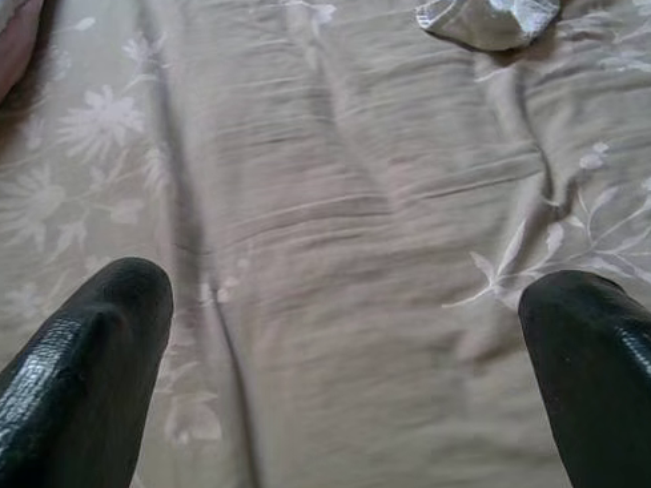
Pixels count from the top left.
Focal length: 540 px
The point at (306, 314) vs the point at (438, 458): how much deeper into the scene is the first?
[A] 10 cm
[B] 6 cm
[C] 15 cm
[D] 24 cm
[B]
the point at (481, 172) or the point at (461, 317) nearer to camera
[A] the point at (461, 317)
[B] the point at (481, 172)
[A]
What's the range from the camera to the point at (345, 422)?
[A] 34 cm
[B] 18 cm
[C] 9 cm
[A]
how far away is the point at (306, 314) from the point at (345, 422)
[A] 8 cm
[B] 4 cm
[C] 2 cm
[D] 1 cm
[A]
